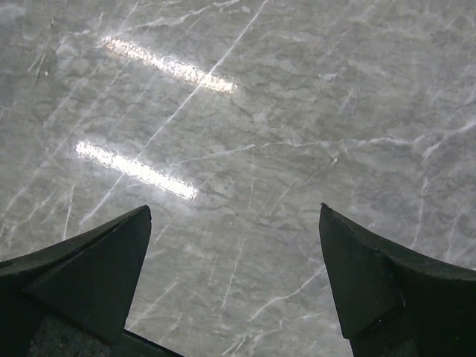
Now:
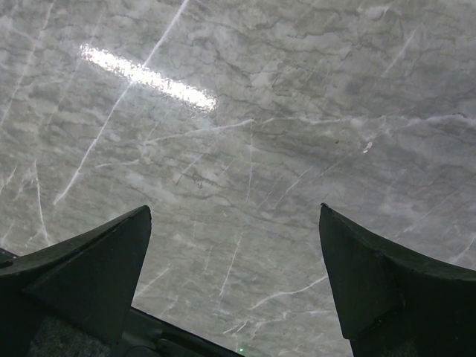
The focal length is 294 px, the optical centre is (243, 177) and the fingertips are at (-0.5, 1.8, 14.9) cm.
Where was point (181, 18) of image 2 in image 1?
[208, 79]
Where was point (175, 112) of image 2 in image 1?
[198, 141]
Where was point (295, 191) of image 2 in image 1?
[286, 198]
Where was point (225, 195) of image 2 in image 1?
[232, 206]
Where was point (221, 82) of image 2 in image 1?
[232, 119]
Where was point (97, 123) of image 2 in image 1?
[135, 151]
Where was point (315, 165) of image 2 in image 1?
[299, 177]
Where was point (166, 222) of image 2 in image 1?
[180, 234]
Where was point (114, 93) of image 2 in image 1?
[154, 128]
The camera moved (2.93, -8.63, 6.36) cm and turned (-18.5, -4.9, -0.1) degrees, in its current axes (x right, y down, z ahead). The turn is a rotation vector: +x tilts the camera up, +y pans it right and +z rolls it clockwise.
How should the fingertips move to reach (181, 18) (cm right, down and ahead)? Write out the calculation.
Match in image 1: (208, 79)
Lens distortion: small
Corrected for the turn = (208, 79) rotated by (18.5, 4.9, 0.1) degrees = (230, -43)
Disparity in y = -43 - 18 = -61 px
Pixels from centre = -43 - 177 = -220 px
Depth = (focal length * move down - pixels from centre * move ahead) / disparity = (294 * (-8.63) - (-220) * 6.36) / (-61) = (-2537.22 - (-1399.2)) / (-61) = -1138.02 / (-61) = 18.7 cm
Right of the camera = (x - centre x) * depth / focal length = (181 - 243) * 18.7 / 294 = -3.9 cm
Down from the camera = (y - centre y) * depth / focal length = (18 - 177) * 18.7 / 294 = -10.1 cm
Offset = (right, down, depth) - fingertips = (-3.9, -10.1, 18.7) - (-0.5, 1.8, 14.9) = (-3.4, -11.9, 3.8) cm
Between the fingers? no
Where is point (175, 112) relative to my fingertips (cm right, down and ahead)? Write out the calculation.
Match in image 1: (198, 141)
Lens distortion: small
Corrected for the turn = (198, 141) rotated by (18.5, 4.9, 0.1) degrees = (221, 38)
Disparity in y = 38 - 112 = -74 px
Pixels from centre = 38 - 177 = -139 px
Depth = (focal length * move down - pixels from centre * move ahead) / disparity = (294 * (-8.63) - (-139) * 6.36) / (-74) = (-2537.22 - (-884.04)) / (-74) = -1653.18 / (-74) = 22.3 cm
Right of the camera = (x - centre x) * depth / focal length = (175 - 243) * 22.3 / 294 = -5.2 cm
Down from the camera = (y - centre y) * depth / focal length = (112 - 177) * 22.3 / 294 = -4.9 cm
Offset = (right, down, depth) - fingertips = (-5.2, -4.9, 22.3) - (-0.5, 1.8, 14.9) = (-4.7, -6.7, 7.4) cm
Between the fingers? no
